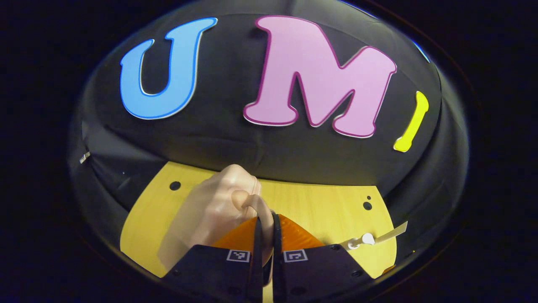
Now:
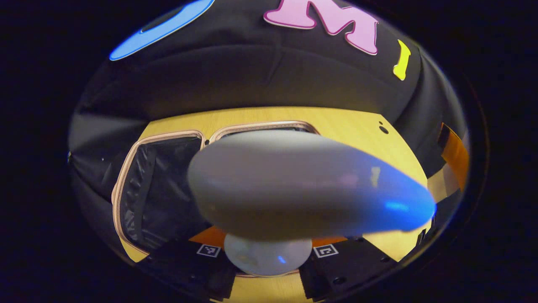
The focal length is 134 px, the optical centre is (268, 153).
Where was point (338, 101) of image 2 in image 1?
[325, 180]
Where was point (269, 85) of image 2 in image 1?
[260, 165]
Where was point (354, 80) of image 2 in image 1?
[341, 163]
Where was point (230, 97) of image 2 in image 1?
hidden
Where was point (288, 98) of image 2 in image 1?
[277, 175]
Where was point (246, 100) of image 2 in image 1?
hidden
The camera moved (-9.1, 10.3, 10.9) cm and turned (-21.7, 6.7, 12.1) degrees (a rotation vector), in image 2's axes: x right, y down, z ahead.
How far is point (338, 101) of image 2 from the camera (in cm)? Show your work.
In image 1: (325, 180)
Lens distortion: too large to triangulate
Depth ≈ 42.1 cm
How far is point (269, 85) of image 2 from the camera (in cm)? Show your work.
In image 1: (260, 165)
Lens distortion: too large to triangulate
Depth ≈ 33.5 cm
